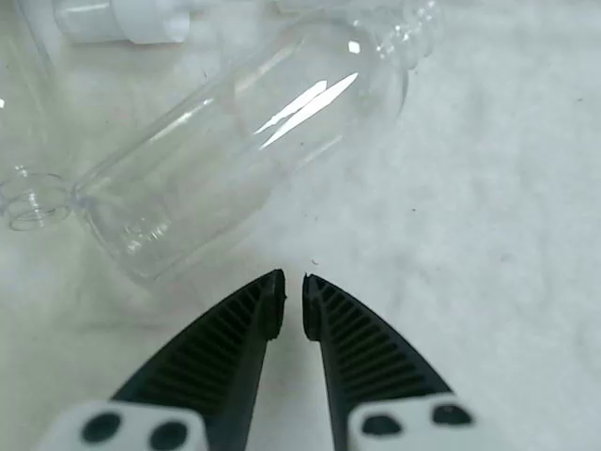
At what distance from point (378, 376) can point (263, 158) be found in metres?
0.121

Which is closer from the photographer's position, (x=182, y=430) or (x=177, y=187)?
(x=182, y=430)

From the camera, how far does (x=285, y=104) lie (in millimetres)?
188

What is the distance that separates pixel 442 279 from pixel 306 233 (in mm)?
63

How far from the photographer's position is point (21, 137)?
189mm

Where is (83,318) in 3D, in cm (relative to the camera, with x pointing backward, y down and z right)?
(-18.7, 4.0, -9.9)

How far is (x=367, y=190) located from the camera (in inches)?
7.53

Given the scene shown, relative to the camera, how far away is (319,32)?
19.1 centimetres

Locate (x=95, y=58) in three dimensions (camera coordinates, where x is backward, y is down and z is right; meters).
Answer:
(-0.197, -0.077, -0.098)

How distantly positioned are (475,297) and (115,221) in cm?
16.0

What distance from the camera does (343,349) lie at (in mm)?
102

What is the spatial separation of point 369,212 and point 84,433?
0.143 meters

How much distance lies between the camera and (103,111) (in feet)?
0.633

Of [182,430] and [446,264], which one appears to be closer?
[182,430]

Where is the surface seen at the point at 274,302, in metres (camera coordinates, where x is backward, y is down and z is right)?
(-0.127, 0.023, -0.010)

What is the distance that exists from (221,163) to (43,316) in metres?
0.103

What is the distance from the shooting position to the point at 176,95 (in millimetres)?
192

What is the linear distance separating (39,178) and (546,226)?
22.5 centimetres

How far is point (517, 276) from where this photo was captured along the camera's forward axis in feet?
0.602

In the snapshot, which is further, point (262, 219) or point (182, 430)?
point (262, 219)

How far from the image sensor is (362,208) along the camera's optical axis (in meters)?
0.190
